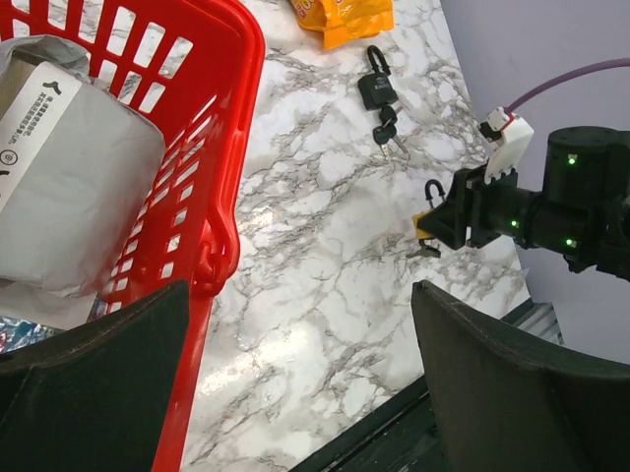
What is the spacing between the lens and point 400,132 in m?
0.633

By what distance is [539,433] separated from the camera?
6.5 centimetres

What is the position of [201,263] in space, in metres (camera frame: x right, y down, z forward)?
(-0.054, 0.010, 0.179)

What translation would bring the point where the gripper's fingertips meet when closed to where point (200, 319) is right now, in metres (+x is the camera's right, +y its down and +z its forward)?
(-0.049, 0.018, 0.031)

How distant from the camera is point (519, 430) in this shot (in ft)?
0.233

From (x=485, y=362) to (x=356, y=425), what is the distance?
0.466m

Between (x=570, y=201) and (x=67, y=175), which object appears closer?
(x=67, y=175)

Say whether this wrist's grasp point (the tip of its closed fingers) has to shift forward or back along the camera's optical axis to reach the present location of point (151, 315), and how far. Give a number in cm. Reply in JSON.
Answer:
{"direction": "back", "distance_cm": 3.6}

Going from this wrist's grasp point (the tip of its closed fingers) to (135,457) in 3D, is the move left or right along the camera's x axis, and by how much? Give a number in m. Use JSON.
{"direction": "left", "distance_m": 0.043}

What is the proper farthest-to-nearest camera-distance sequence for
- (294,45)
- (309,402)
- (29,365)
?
(294,45), (309,402), (29,365)

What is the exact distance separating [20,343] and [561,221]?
0.472 metres

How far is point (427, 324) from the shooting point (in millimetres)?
128

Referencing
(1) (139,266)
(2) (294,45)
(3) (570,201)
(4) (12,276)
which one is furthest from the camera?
(2) (294,45)

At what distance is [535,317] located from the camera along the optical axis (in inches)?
30.19

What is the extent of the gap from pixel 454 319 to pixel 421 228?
45.1cm

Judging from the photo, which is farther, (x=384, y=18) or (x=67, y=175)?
(x=384, y=18)

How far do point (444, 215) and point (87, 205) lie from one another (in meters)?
0.405

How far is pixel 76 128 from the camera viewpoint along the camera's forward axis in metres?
0.207

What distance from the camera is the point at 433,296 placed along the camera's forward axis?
12.3cm

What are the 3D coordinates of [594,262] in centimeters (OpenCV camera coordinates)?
(27.0, 2.1, 37.3)

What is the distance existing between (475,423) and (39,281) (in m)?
0.221

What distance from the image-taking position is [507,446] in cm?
7.6

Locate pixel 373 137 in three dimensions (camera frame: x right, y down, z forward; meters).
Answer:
(0.086, -0.160, 0.596)

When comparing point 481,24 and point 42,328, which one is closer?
point 42,328

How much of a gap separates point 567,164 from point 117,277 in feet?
1.310

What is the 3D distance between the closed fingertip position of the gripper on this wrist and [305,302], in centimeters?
34.0

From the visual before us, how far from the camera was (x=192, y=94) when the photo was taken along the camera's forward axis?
0.254m
